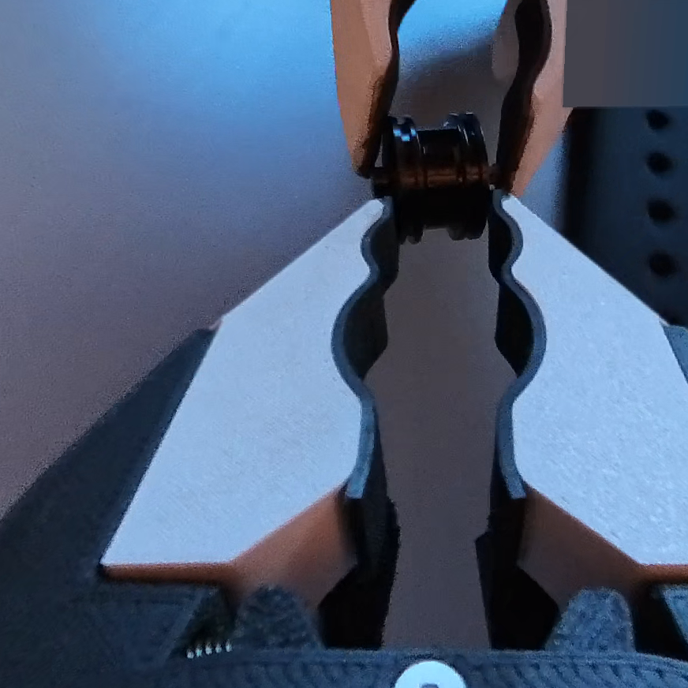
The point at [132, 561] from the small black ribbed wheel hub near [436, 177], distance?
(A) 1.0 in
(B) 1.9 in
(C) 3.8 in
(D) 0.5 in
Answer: (C) 3.8 in
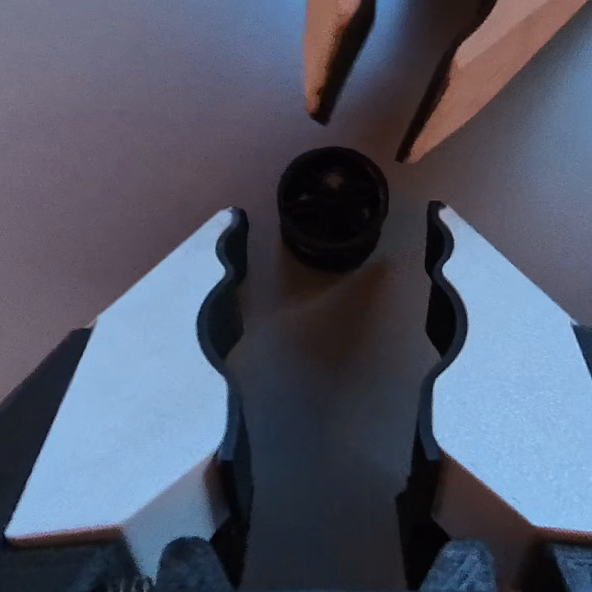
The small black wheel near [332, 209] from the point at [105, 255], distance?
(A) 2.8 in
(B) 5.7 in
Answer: (A) 2.8 in
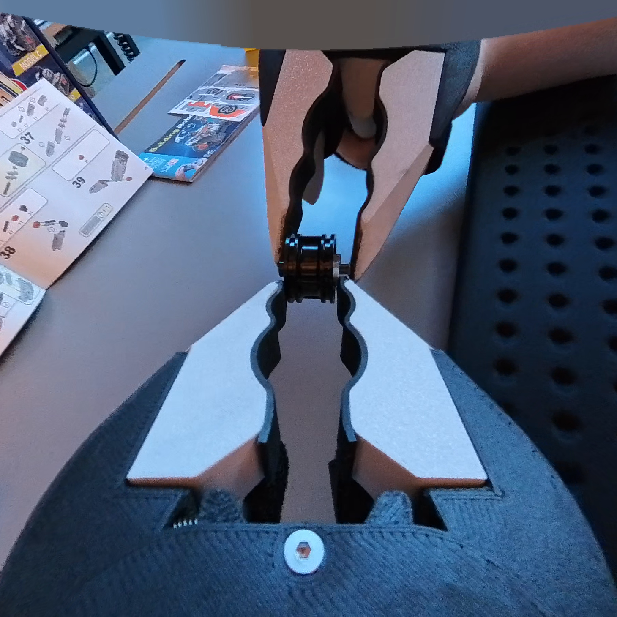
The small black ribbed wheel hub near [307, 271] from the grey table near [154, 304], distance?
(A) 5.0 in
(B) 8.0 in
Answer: (B) 8.0 in
